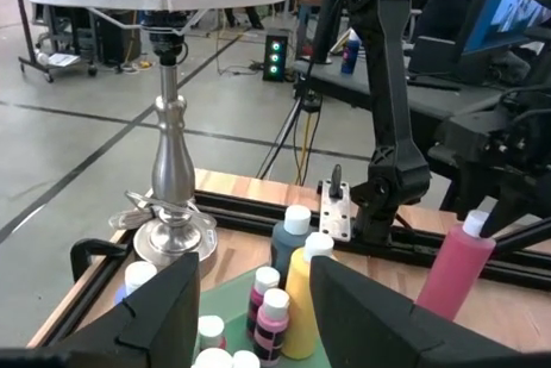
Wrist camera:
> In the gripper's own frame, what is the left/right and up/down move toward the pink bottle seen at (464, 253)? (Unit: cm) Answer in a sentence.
In gripper coordinates, pointing the fingers straight at the pink bottle seen at (464, 253) calls for a shift of 27.3 cm right and 15.2 cm down.
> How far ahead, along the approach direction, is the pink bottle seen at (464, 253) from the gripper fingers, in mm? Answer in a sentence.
The along-axis distance from the fingertips to the pink bottle seen at (464, 253) works out to 304 mm.
